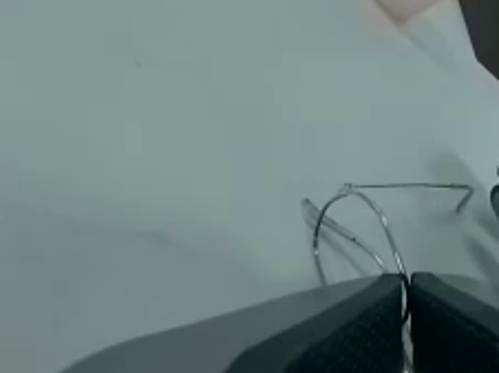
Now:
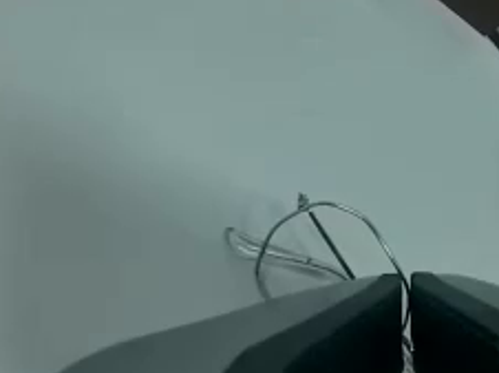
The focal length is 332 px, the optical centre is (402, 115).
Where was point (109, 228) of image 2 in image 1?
[312, 220]
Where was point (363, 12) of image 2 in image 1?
[439, 80]
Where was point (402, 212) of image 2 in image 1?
[471, 233]
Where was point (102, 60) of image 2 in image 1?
[297, 107]
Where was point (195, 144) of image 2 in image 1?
[355, 170]
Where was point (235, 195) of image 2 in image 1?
[378, 206]
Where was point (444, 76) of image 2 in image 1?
[494, 133]
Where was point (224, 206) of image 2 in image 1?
[373, 213]
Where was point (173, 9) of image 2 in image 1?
[331, 75]
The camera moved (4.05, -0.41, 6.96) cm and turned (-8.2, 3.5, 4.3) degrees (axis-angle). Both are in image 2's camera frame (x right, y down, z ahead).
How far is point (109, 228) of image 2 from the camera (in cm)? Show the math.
In image 1: (312, 220)
Lens distortion: too large to triangulate
Estimated depth ≈ 7.8 cm
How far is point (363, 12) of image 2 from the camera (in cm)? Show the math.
In image 1: (439, 80)
Lens distortion: small
With the camera's turn undone = (439, 80) rotated by (8.2, -3.5, -4.3) degrees = (415, 29)
Shift in x = 415 - 363 = 52 px
Pixels from centre = 415 - 402 = 13 px
Depth = (focal length × move right - pixels from centre × move ahead) / shift = (332 × 4.05 - 13 × 6.96) / 52 = (1344.6 - 90.48) / 52 = 1254.12 / 52 = 24.1 cm
